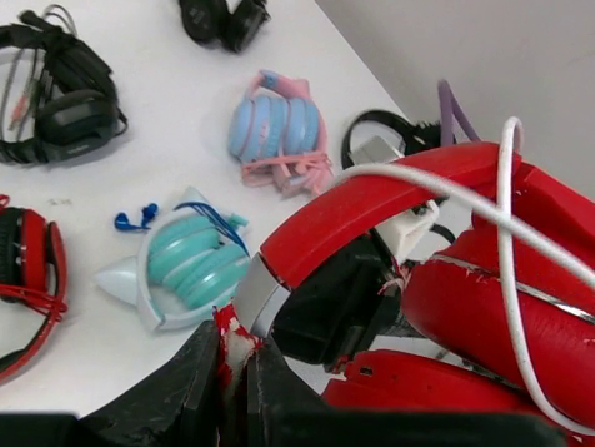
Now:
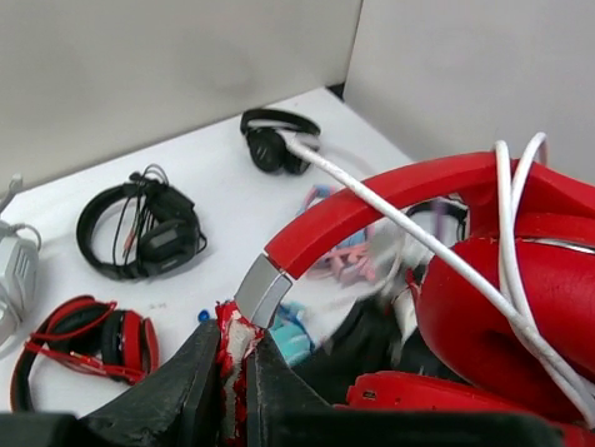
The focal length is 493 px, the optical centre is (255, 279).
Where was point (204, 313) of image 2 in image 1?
[122, 220]
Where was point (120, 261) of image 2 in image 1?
[9, 136]
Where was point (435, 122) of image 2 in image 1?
[395, 17]
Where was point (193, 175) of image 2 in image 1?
[105, 30]
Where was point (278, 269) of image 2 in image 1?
moved
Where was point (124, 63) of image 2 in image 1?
out of view
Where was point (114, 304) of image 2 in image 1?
[5, 199]
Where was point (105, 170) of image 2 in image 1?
out of view
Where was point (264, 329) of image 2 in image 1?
on the gripper
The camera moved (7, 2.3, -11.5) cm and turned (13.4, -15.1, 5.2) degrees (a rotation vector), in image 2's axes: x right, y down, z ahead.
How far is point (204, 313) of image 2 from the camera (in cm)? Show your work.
Same point in image 1: (122, 220)
Lens distortion: small
With the camera's turn undone = (122, 220) rotated by (-13.4, 15.1, -5.2) degrees = (256, 342)
Parallax in x = 256 - 204 = 52 px
Pixels from centre = 256 - 255 = 1 px
Depth = (focal length * move right - pixels from centre * move ahead) / parallax = (493 * 7 - 1 * (-11.5)) / 52 = (3451 - (-11.5)) / 52 = 3462.5 / 52 = 66.6 cm
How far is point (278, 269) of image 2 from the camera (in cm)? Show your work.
Same point in image 1: it moved, so can't triangulate
Depth ≈ 11.4 cm
